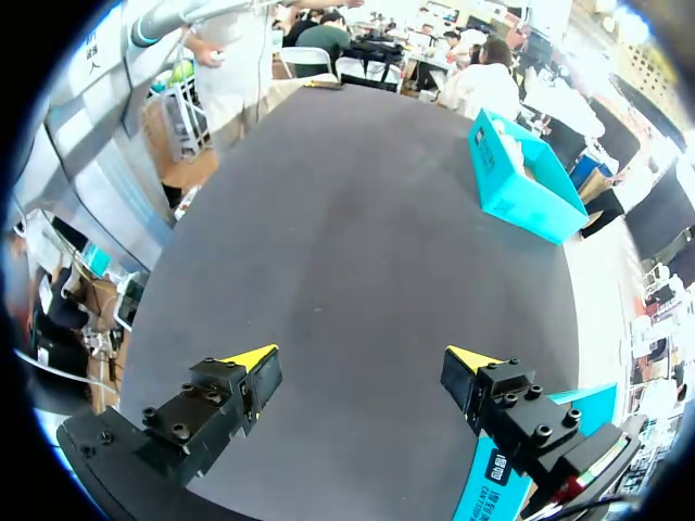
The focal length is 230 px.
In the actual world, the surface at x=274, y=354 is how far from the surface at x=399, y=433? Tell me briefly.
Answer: Just about 272 millimetres.
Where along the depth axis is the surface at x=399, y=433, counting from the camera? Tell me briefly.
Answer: Depth: 263 millimetres.
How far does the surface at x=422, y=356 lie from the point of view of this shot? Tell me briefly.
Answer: About 320 millimetres.
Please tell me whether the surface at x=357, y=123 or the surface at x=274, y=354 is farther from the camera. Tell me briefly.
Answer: The more distant is the surface at x=357, y=123.
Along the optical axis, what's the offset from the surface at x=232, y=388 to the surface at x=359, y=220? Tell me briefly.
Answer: The surface at x=359, y=220 is 347 millimetres farther back.
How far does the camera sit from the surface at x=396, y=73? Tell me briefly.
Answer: 999 millimetres, roughly.
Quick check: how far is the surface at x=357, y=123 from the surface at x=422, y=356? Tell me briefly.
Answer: The distance is about 618 millimetres.
